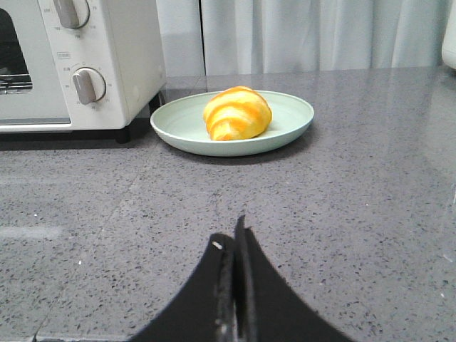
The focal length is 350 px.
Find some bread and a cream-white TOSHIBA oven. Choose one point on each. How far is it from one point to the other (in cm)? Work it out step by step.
Bread: at (236, 113), depth ≈ 39.2 cm
Cream-white TOSHIBA oven: at (129, 64), depth ≈ 40.2 cm
Difference in the image plane ≈ 13.5 cm
Depth difference = 40.2 − 39.2 = 1.0 cm
Distance = √(difference in the image plane² + depth difference²) = √(13.5² + 1.0²) = 13.5 cm
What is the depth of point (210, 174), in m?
0.345
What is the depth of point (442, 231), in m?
0.250
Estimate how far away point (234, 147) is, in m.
0.348
